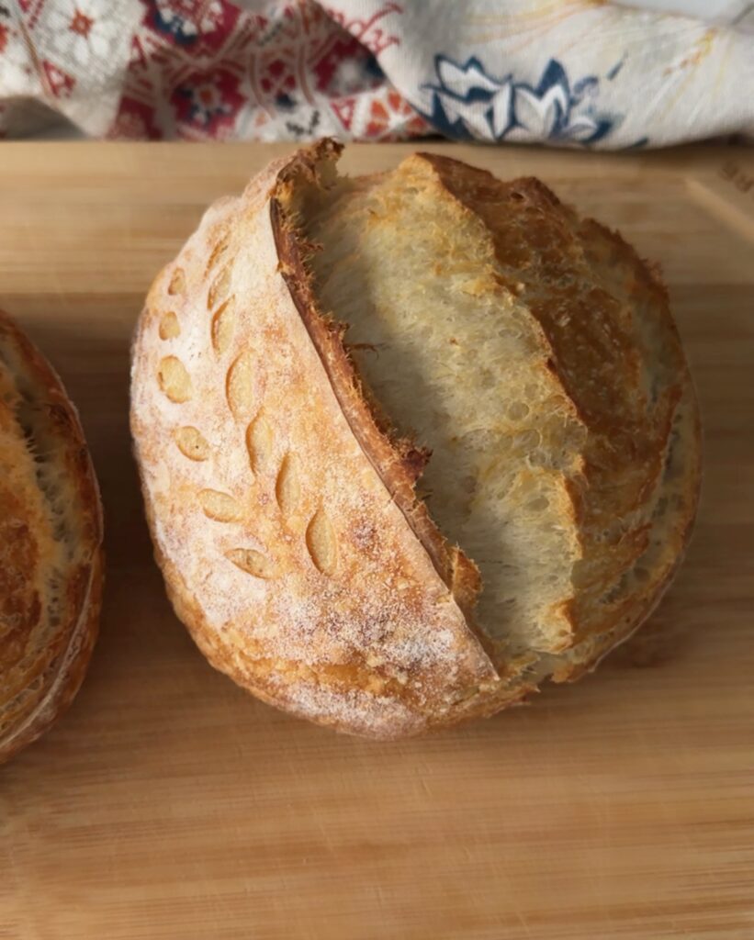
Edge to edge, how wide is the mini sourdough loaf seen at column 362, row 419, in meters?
0.180m
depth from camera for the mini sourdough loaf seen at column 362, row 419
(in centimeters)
41.7cm
